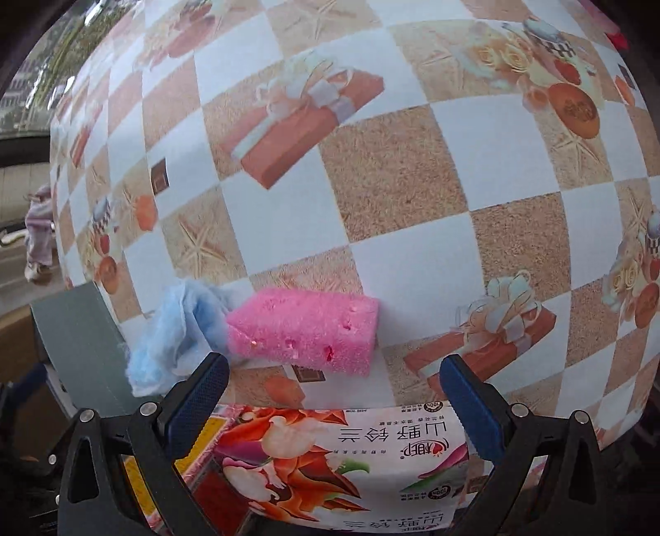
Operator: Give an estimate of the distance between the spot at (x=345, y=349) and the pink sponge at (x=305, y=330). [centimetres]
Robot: 1.8 centimeters
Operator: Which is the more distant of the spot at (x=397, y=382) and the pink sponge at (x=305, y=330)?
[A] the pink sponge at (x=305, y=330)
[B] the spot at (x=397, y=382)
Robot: [B] the spot at (x=397, y=382)
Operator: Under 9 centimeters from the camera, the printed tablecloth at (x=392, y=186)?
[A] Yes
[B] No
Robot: [B] No
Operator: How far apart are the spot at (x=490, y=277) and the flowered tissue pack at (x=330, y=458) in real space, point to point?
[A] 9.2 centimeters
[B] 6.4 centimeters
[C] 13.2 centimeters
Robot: [C] 13.2 centimeters
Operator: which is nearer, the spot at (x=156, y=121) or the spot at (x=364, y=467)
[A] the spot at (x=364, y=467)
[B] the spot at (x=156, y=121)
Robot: [A] the spot at (x=364, y=467)
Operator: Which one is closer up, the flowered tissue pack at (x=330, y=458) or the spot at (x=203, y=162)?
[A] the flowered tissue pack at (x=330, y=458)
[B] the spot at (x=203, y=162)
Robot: [A] the flowered tissue pack at (x=330, y=458)
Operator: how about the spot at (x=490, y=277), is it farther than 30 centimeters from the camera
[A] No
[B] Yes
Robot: [A] No
